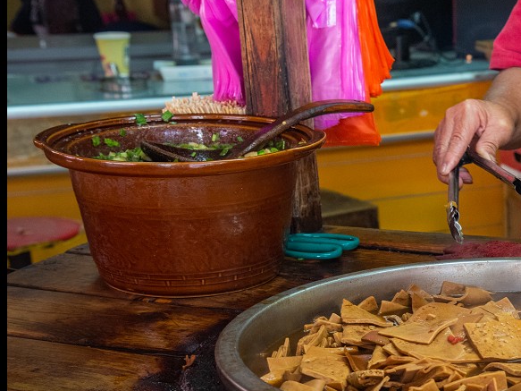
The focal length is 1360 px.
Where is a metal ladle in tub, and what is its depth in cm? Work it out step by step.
Pixel: (256, 136)
Opposite edges: (153, 160), (373, 105)
Span in the image = √((373 − 153)² + (160 − 105)²) = 227 px
True span ≈ 25.8 cm
Distance = focal length × true span ÷ span in the image = 1360 × 25.8 ÷ 227 = 154.6 cm
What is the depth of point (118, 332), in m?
1.430
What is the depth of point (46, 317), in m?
1.479
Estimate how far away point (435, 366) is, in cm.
125.9
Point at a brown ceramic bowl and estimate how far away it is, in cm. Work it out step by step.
Pixel: (180, 202)
Opposite edges: (35, 141), (290, 218)
Span in the image = √((290 − 35)² + (218 − 141)²) = 266 px
True span ≈ 29.5 cm
Distance = focal length × true span ÷ span in the image = 1360 × 29.5 ÷ 266 = 150.8 cm
